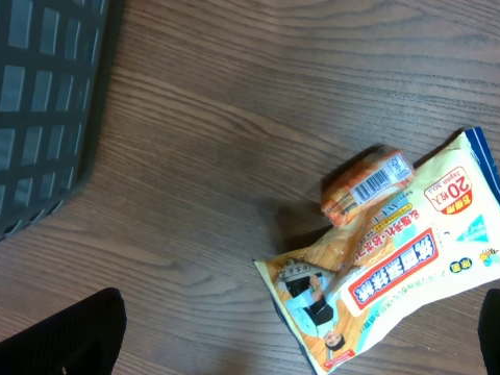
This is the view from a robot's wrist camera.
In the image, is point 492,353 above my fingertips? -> No.
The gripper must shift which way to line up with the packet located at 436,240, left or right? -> Should be right.
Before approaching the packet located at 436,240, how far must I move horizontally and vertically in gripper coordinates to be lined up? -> Go 11.8 cm to the right and 9.1 cm down.
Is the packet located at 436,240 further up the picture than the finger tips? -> Yes.
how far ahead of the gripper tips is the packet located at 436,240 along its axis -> 16.4 cm.
